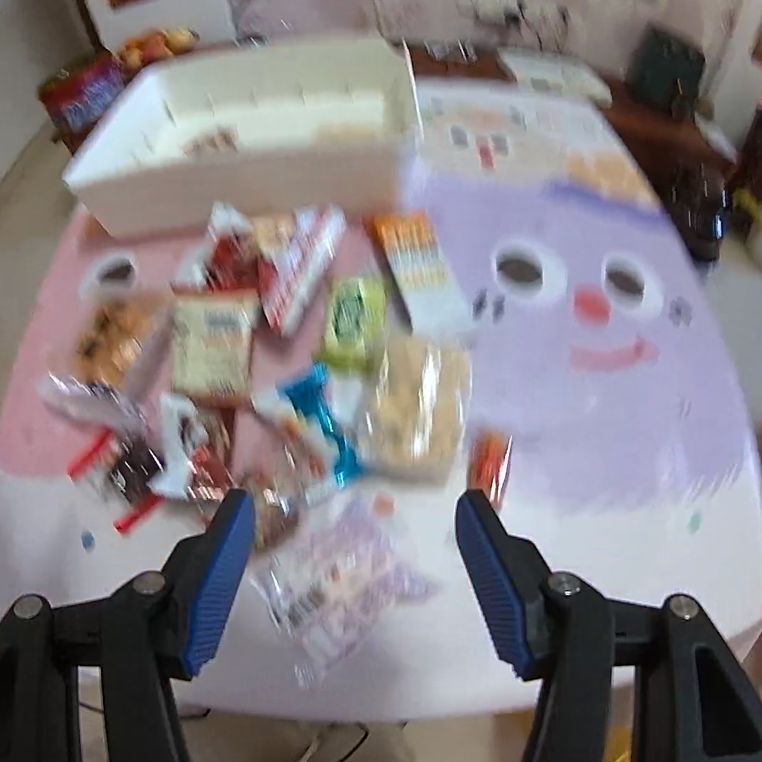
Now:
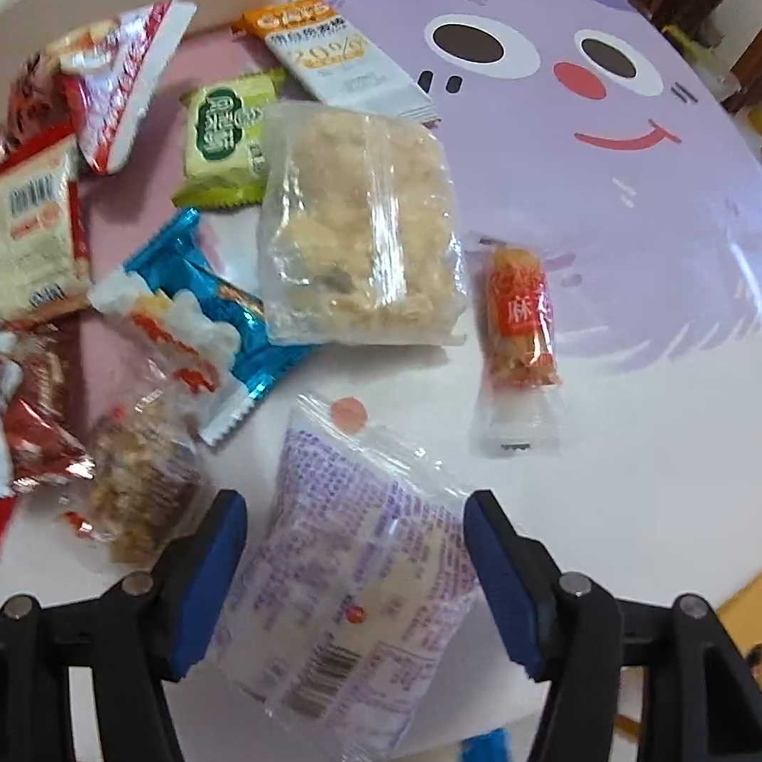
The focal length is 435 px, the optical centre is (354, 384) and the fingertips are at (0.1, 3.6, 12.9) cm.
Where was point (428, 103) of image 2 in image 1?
[475, 327]
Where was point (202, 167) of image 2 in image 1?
[334, 346]
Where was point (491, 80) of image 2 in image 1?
[525, 305]
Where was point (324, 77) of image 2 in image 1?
[416, 293]
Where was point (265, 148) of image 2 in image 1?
[373, 349]
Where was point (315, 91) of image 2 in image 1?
[408, 306]
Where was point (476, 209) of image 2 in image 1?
[485, 400]
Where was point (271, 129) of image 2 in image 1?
[378, 337]
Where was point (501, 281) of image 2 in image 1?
[483, 450]
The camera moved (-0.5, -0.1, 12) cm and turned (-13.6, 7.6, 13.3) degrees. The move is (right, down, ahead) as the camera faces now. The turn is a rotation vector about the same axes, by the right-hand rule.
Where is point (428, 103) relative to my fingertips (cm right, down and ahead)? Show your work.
Match in image 1: (475, 327)
Lens distortion: too large to triangulate
Estimated depth ≈ 15.3 cm
Right of the camera ≈ 3.1 cm
Down from the camera ≈ -11.8 cm
From the fingertips = (right, down, depth) - fingertips = (3.1, -11.8, 15.3) - (0.1, 3.6, 12.9) = (3.0, -15.4, 2.4) cm
Would the fingertips close on that exact spot? no
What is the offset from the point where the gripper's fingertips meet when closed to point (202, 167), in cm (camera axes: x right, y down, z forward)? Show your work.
Match in image 1: (334, 346)
Lens distortion: too large to triangulate
Estimated depth ≈ 14.3 cm
Right of the camera ≈ -5.8 cm
Down from the camera ≈ -8.2 cm
From the fingertips = (right, down, depth) - fingertips = (-5.8, -8.2, 14.3) - (0.1, 3.6, 12.9) = (-5.9, -11.8, 1.4) cm
Would the fingertips close on that exact spot? no
